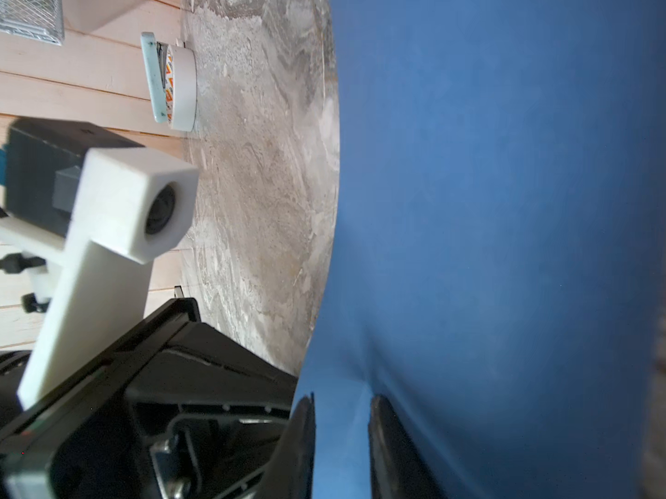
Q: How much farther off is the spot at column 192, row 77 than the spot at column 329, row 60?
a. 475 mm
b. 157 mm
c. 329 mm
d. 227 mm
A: d
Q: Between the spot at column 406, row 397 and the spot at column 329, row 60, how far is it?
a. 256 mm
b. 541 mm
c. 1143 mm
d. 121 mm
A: d
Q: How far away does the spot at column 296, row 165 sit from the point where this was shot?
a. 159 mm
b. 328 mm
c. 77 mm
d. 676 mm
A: a
